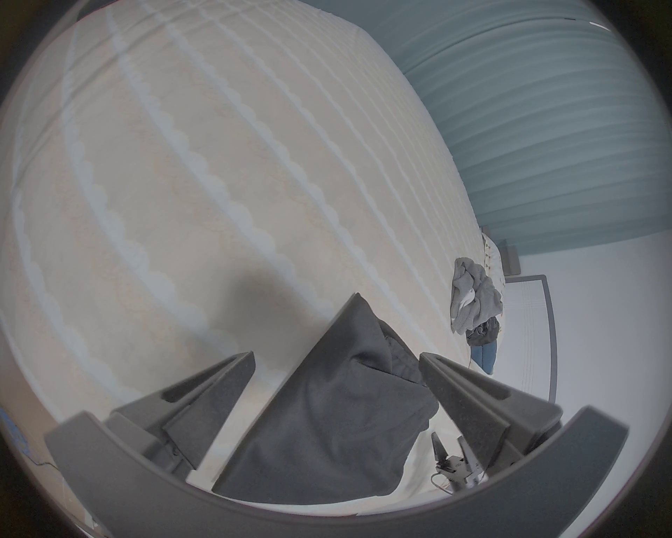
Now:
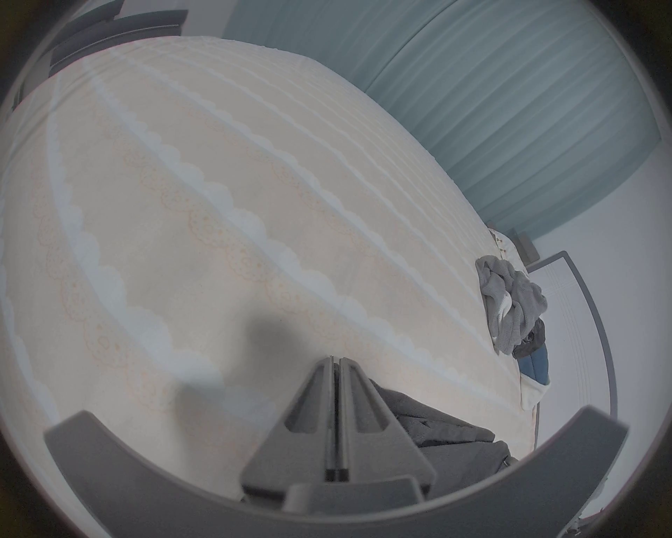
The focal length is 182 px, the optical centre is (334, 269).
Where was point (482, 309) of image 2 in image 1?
[449, 295]
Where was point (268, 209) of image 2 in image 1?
[339, 205]
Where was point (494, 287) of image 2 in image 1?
[463, 282]
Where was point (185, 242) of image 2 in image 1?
[302, 220]
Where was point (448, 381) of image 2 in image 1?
[412, 329]
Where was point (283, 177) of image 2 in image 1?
[346, 182]
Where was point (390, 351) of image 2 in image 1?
[385, 297]
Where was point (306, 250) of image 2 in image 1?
[355, 233]
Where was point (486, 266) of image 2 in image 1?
[463, 265]
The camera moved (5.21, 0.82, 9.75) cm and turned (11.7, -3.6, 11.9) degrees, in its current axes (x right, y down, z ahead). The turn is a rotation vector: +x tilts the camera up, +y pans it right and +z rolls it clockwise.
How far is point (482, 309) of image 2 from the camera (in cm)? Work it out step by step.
In image 1: (449, 295)
Lens distortion: too large to triangulate
Depth: about 27.8 cm
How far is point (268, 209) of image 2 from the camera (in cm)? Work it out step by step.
In image 1: (339, 205)
Lens distortion: small
With the camera's turn undone = (339, 205) rotated by (-11.7, 3.6, -11.9) degrees = (341, 243)
Parallax in x = 341 - 268 = 73 px
Pixels from centre = 341 - 334 = 7 px
Depth = (focal length * move right - pixels from centre * move ahead) / parallax = (182 * 5.21 - 7 * 9.75) / 73 = (948.22 - 68.25) / 73 = 879.97 / 73 = 12.1 cm
